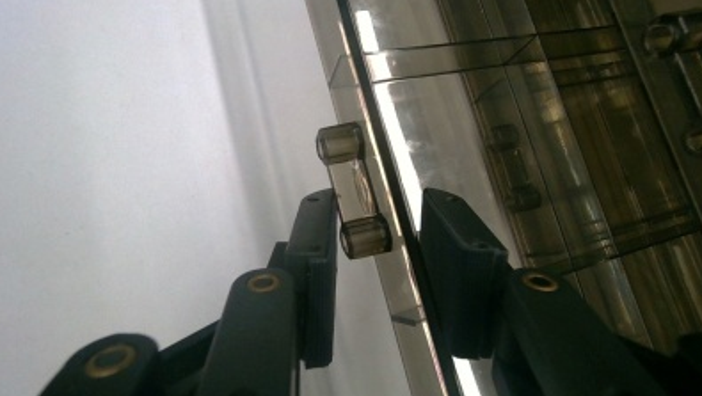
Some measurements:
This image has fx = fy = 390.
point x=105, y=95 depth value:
13.9 centimetres
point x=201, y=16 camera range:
15.4 centimetres
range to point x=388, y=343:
14.5 centimetres
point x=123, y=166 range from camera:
13.6 centimetres
